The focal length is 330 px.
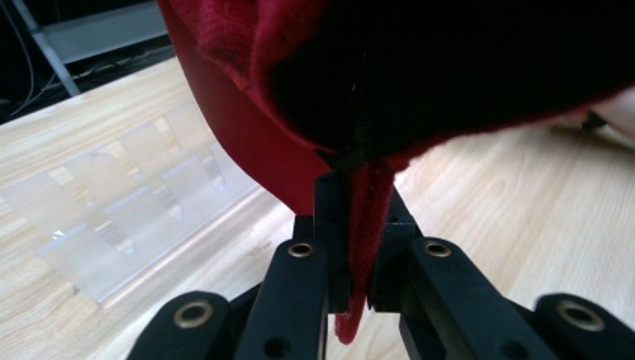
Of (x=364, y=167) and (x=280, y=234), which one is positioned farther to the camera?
(x=280, y=234)

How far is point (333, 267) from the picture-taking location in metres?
0.08

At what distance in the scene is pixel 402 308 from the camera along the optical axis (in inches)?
3.31

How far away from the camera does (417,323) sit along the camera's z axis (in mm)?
77

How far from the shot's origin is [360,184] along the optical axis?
77mm

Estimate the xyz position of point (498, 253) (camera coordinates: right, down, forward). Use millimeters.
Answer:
(179, 73, 320)

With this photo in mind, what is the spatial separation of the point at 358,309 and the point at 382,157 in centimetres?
4.4

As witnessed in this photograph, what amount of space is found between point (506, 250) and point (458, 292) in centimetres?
31.2

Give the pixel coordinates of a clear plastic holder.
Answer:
(136, 202)

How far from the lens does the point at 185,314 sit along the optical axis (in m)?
0.06

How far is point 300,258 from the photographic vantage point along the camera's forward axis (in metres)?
0.07

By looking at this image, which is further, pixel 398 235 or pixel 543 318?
pixel 398 235

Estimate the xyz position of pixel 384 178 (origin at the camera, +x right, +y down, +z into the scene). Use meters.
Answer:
(0.014, 0.000, 0.071)

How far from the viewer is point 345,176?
9.1 centimetres

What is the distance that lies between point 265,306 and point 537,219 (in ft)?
1.26

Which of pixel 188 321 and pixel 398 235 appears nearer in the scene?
pixel 188 321

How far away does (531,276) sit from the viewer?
11.84 inches
